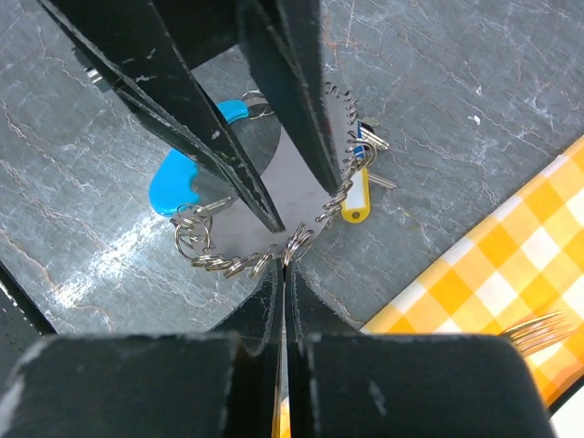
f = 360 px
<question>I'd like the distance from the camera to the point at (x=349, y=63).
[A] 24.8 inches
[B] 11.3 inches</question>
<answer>[B] 11.3 inches</answer>
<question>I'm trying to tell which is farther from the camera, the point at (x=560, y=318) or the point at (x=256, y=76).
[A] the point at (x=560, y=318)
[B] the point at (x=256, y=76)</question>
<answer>[A] the point at (x=560, y=318)</answer>
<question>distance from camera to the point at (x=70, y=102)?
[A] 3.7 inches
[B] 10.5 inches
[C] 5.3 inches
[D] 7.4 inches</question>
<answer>[B] 10.5 inches</answer>
